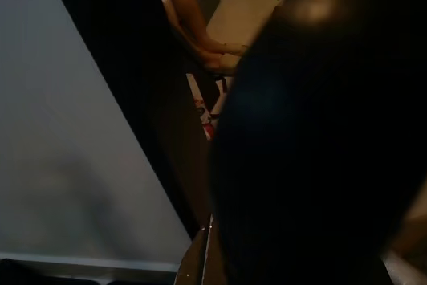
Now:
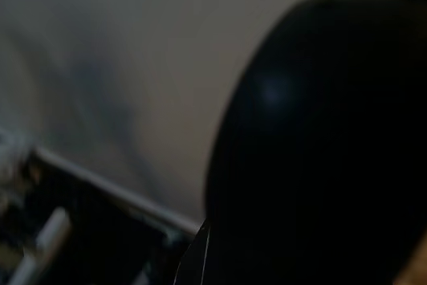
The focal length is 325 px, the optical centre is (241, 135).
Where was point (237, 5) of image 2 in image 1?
[26, 83]
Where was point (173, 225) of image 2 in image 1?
[106, 274]
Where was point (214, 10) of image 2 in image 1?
[16, 91]
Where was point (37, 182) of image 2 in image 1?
out of view
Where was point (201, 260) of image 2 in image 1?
on the gripper
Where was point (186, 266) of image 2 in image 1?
on the gripper
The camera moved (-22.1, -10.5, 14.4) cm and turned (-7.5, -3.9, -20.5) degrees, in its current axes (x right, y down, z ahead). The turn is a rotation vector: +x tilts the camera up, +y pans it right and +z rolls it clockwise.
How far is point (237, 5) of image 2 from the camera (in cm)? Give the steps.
Match in image 1: (26, 83)
Lens distortion: small
With the camera's turn undone = (26, 83) rotated by (7.5, 3.9, 20.5) degrees = (86, -28)
Parallax in x = 86 - 237 = -151 px
Pixels from centre = 86 - 241 = -155 px
Depth = (focal length * move right - pixels from centre * move ahead) / parallax = (325 * (-22.1) - (-155) * 14.4) / (-151) = (-7182.5 - (-2232)) / (-151) = -4950.5 / (-151) = 32.8 cm
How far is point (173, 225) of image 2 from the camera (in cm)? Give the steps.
Match in image 1: (106, 274)
Lens distortion: small
With the camera's turn undone = (106, 274) rotated by (7.5, 3.9, 20.5) degrees = (105, 176)
Parallax in x = 105 - 173 = -68 px
Pixels from centre = 105 - 241 = -136 px
Depth = (focal length * move right - pixels from centre * move ahead) / parallax = (325 * (-22.1) - (-136) * 14.4) / (-68) = (-7182.5 - (-1958.4)) / (-68) = -5224.1 / (-68) = 76.8 cm
